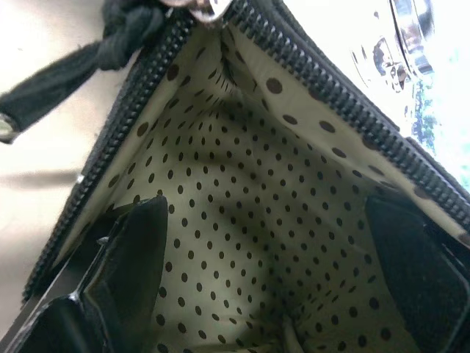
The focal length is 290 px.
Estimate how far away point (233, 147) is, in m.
0.129
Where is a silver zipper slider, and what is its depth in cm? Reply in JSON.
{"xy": [208, 11], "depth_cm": 4.8}
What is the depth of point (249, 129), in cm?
12.5
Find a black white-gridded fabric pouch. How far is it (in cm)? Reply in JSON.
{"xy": [317, 234], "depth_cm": 12.1}
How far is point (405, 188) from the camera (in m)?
0.064
